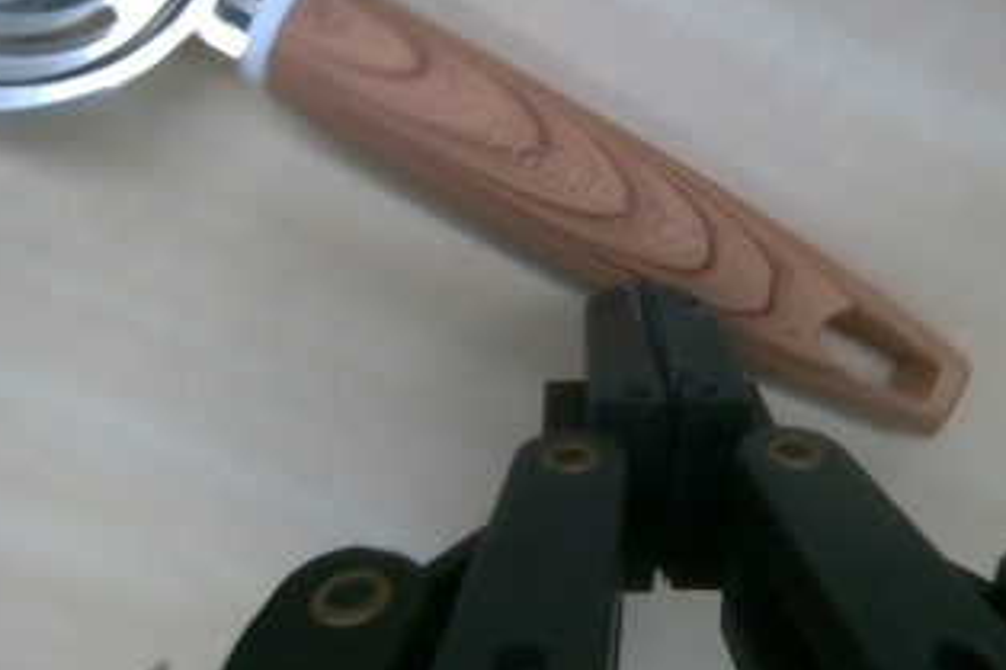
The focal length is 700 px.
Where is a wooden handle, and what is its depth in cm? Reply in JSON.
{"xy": [559, 177], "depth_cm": 12.5}
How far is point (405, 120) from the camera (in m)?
0.12
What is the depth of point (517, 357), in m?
0.13
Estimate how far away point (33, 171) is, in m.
0.13
